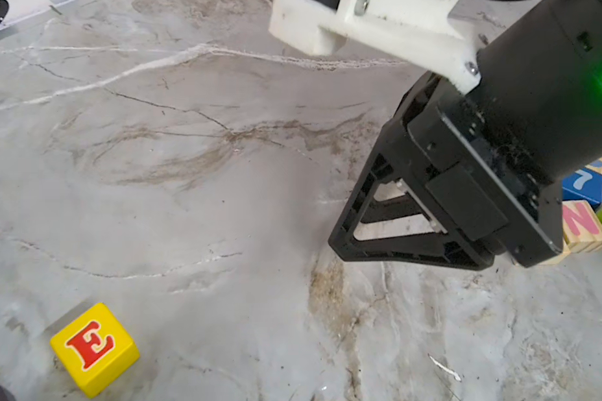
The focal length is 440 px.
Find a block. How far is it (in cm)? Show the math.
Location: (95, 347)
Edge pixels: (72, 321), (117, 377)
Apparent span = √((117 − 72)² + (377 − 321)²) = 72 px
Actual span ≈ 3.3 cm
Distance = focal length × actual span / apparent span = 440 × 3.3 / 72 = 20.2 cm
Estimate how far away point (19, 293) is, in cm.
23.7
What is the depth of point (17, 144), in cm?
29.5
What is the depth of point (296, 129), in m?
0.328
